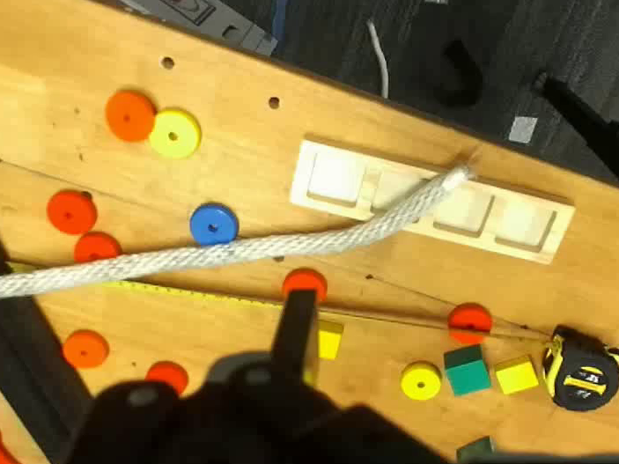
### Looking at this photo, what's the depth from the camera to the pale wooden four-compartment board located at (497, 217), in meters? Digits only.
0.493

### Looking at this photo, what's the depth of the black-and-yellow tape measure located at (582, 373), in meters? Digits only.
0.523

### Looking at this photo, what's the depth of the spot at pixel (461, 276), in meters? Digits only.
0.533

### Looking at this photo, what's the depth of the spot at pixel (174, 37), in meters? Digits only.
0.468

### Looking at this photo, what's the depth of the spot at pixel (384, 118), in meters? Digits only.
0.478

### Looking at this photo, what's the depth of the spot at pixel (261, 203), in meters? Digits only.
0.522

